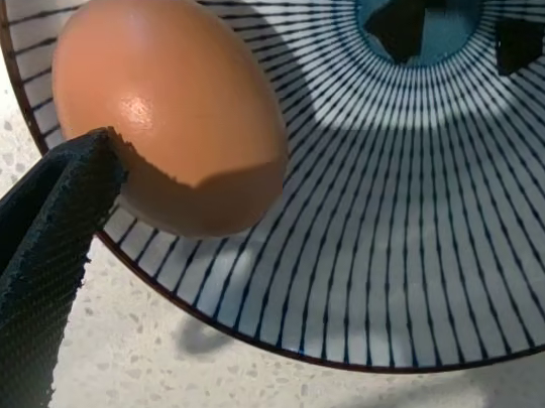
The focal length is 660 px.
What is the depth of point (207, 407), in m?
0.220
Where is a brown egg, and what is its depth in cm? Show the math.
Location: (157, 75)
Endpoints: (85, 4), (261, 217)
Size in the image = √((261 - 85)² + (217 - 4)²) = 276 px
Real size ≈ 5.7 cm
Distance = focal length × real size / size in the image = 660 × 5.7 / 276 = 13.6 cm
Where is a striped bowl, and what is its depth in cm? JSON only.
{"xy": [431, 256], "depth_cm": 18.1}
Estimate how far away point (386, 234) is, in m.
0.181
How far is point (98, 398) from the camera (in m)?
0.216
